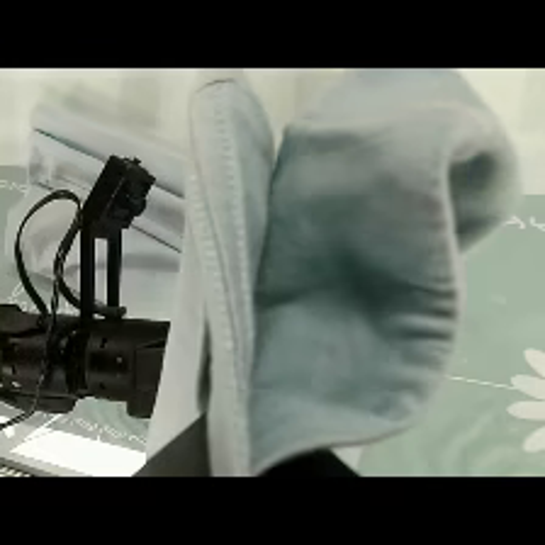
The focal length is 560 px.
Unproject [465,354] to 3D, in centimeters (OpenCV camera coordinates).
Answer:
(17.2, 3.9, 41.9)

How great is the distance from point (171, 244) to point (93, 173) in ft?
0.331

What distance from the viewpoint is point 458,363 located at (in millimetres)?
423

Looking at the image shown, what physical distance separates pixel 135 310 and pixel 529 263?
331 millimetres

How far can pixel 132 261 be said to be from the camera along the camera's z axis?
1.698ft

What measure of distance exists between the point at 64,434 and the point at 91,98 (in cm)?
34.0

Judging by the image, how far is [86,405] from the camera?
1.884 feet

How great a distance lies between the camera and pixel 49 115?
52.3 cm

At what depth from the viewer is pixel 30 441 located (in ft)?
2.014

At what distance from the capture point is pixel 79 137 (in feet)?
1.688

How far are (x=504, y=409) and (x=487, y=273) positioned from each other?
10.4 centimetres

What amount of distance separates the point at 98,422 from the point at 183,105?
1.054ft

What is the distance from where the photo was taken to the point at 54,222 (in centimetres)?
54.2

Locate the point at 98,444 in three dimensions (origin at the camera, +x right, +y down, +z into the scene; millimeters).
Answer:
(-143, 146, 577)

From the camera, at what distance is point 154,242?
1.654 feet

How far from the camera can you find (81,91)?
50.4 centimetres

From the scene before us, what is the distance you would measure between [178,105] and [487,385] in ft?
1.088

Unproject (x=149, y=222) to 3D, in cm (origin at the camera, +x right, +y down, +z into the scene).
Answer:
(-7.8, -7.2, 50.2)
